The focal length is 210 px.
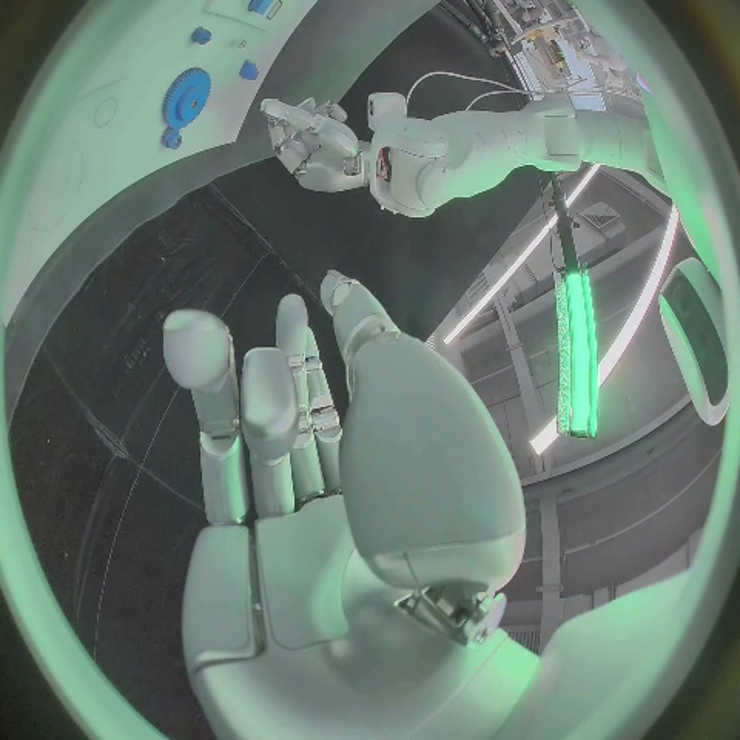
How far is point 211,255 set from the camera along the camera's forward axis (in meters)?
0.62

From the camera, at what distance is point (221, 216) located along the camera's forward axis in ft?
2.09

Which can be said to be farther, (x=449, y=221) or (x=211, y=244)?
(x=449, y=221)

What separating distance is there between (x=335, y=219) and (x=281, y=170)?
27.9 cm

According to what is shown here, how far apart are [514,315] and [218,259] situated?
3096 mm

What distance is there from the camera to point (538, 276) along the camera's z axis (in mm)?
2289

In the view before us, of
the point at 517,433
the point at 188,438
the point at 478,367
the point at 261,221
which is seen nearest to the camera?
the point at 188,438

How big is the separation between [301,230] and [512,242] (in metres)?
4.01

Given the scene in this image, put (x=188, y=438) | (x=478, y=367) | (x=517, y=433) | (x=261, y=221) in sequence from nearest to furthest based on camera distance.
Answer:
(x=188, y=438)
(x=261, y=221)
(x=517, y=433)
(x=478, y=367)

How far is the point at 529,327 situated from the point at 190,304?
315.4 centimetres

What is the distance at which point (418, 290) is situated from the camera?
1.12 m

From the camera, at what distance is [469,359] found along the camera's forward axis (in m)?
2.68

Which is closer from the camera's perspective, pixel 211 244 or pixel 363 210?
pixel 211 244

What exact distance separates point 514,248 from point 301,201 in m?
3.92

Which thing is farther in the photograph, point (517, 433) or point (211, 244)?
point (517, 433)

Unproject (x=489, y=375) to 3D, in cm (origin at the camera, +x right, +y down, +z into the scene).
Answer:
(159.9, 5.6, 235.8)

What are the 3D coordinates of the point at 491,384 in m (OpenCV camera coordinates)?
(1.614, 0.149, 2.343)

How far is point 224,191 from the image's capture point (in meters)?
0.59

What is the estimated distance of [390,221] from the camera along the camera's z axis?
84.8 cm

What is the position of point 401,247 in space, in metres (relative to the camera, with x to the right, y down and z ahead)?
(0.188, -0.479, 0.942)

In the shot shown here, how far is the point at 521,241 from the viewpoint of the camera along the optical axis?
9.548 ft

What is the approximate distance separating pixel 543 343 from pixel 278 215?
110.63 inches

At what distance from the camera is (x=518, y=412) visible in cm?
192.7
